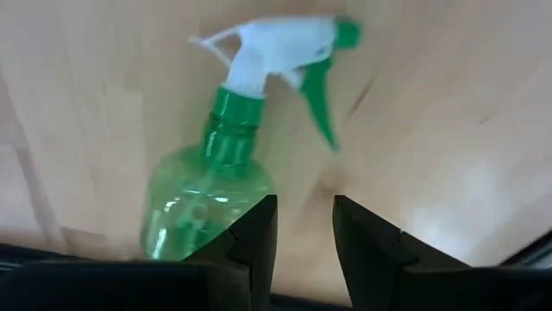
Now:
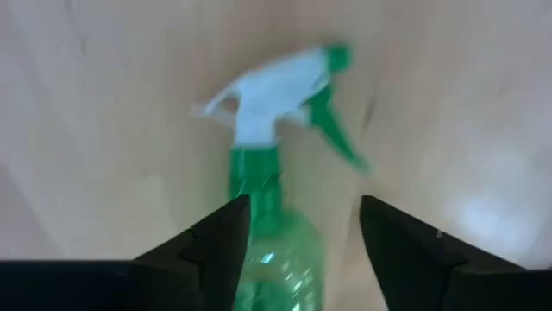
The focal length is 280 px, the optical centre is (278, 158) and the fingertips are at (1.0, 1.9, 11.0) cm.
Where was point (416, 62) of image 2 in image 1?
[417, 65]
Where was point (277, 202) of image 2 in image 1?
[246, 153]
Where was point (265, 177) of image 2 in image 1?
[242, 126]
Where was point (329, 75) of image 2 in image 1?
[332, 49]
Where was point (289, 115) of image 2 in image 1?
[283, 74]
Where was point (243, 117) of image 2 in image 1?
[238, 62]
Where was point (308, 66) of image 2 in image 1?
[316, 32]
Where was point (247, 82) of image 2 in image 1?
[253, 28]
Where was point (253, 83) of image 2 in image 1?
[258, 31]
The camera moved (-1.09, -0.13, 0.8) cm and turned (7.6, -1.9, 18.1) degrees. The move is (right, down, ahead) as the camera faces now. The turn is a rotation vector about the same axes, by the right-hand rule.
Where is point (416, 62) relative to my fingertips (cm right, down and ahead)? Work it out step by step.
Same point in image 1: (417, 65)
Lens distortion: small
Corrected for the turn = (417, 65) rotated by (-7.6, 1.9, -18.1) degrees = (393, 65)
Shift in x = 393 - 416 = -23 px
Pixels from centre = 393 - 278 = 115 px
Depth = (focal length * move right - pixels from centre * move ahead) / shift = (280 * (-1.09) - 115 * 0.8) / (-23) = (-305.2 - 92) / (-23) = -397.2 / (-23) = 17.3 cm
Right of the camera = (x - centre x) * depth / focal length = (416 - 278) * 17.3 / 280 = 8.5 cm
Down from the camera = (y - centre y) * depth / focal length = (62 - 158) * 17.3 / 280 = -5.9 cm
From the fingertips = (right, down, depth) - fingertips = (8.5, -5.9, 17.3) - (1.0, 1.9, 11.0) = (7.5, -7.8, 6.3) cm
Between the fingers? no
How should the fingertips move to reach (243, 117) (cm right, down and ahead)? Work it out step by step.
Same point in image 1: (238, 62)
Lens distortion: small
Corrected for the turn = (238, 62) rotated by (-7.6, 1.9, -18.1) degrees = (227, 117)
Shift in x = 227 - 243 = -16 px
Pixels from centre = 227 - 278 = -51 px
Depth = (focal length * move right - pixels from centre * move ahead) / shift = (280 * (-1.09) - (-51) * 0.8) / (-16) = (-305.2 - (-40.8)) / (-16) = -264.4 / (-16) = 16.5 cm
Right of the camera = (x - centre x) * depth / focal length = (243 - 278) * 16.5 / 280 = -2.1 cm
Down from the camera = (y - centre y) * depth / focal length = (117 - 158) * 16.5 / 280 = -2.4 cm
From the fingertips = (right, down, depth) - fingertips = (-2.1, -2.4, 16.5) - (1.0, 1.9, 11.0) = (-3.1, -4.3, 5.5) cm
Between the fingers? no
